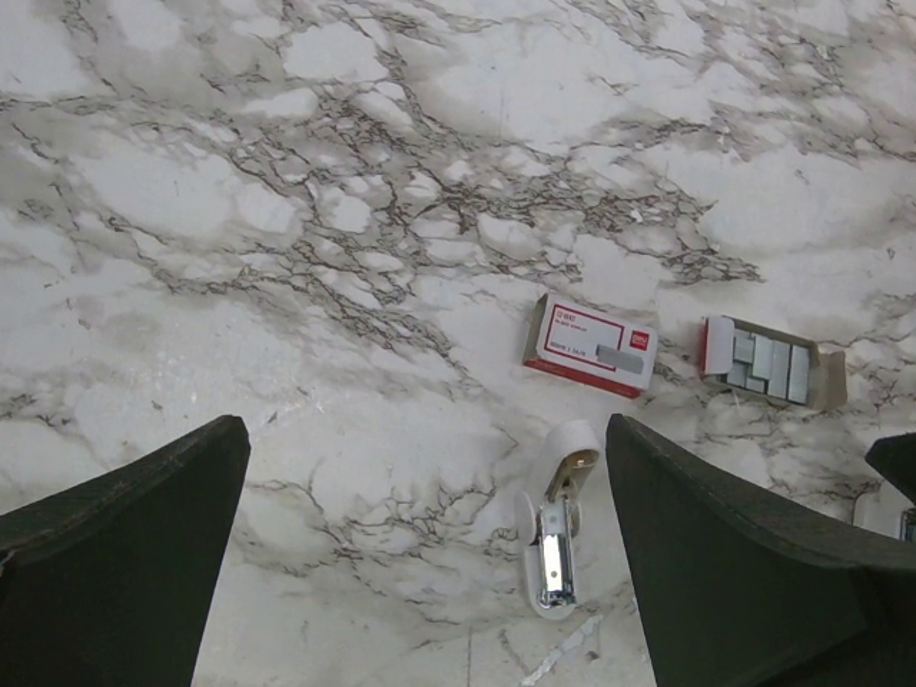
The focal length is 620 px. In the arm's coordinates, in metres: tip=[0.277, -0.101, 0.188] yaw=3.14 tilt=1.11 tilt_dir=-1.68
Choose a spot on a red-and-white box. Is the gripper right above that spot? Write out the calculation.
Red-and-white box: pixel (594, 349)
Where the gripper would land: (366, 464)
Error right in the image ≈ 0.119 m
Error up in the image ≈ 0.060 m
Image right, in the arm's axes = (cos(yaw), sin(yaw)) = (cos(3.14), sin(3.14)) = (-1.000, 0.002)
Image up, in the arm's axes = (-sin(yaw), cos(yaw)) = (-0.002, -1.000)
Move = error right * image right + error up * image up = 0.119 * (-1.000, 0.002) + 0.060 * (-0.002, -1.000) = (-0.119, -0.060) m
Goal = tip + move = (0.277, -0.101) + (-0.119, -0.060) = (0.158, -0.161) m
Distance to move = sqrt((-0.119)^2 + (-0.060)^2) = 0.133 m
Lined up (within 0.02 m)? 0.133 >= 0.02, so no
